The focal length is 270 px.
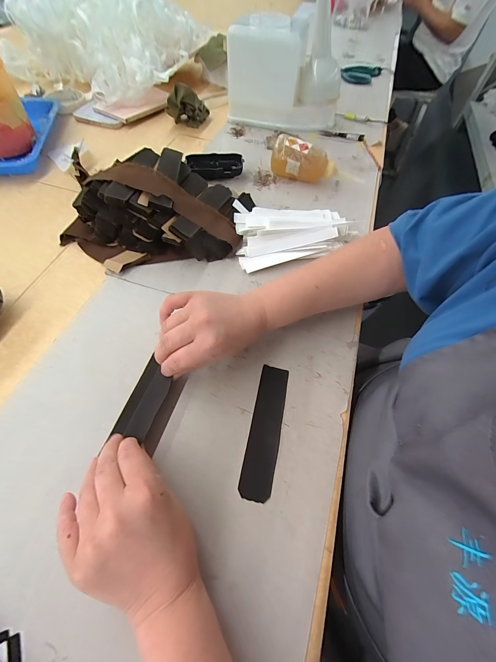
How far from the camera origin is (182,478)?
0.27m

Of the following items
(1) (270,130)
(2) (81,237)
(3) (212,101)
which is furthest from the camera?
(3) (212,101)

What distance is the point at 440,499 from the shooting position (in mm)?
173

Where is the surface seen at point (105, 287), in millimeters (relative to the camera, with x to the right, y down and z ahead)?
(-205, -63, 394)

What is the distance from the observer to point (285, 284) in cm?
31.6

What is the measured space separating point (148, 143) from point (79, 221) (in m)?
0.30

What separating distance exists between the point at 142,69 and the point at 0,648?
909 millimetres

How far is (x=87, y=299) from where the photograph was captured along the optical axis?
38.4 cm

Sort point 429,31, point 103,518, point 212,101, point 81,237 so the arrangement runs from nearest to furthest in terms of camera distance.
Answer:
point 103,518, point 81,237, point 212,101, point 429,31

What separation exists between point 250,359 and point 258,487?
139 millimetres

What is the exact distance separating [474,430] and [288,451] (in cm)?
17.9

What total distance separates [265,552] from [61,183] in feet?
2.10

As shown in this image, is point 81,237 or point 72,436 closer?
point 72,436

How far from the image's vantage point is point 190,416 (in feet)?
1.00

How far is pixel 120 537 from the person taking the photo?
0.19 m

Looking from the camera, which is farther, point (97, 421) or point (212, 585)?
point (97, 421)

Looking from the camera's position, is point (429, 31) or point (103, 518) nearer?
point (103, 518)

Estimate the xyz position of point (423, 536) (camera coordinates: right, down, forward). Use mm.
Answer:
(106, 124, 166)

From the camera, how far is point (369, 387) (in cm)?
33.5

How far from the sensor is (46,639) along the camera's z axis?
0.21 metres

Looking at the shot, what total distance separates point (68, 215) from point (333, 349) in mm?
472

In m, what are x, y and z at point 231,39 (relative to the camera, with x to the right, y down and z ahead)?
(-0.035, -0.594, 0.559)

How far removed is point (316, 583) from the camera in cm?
23.6
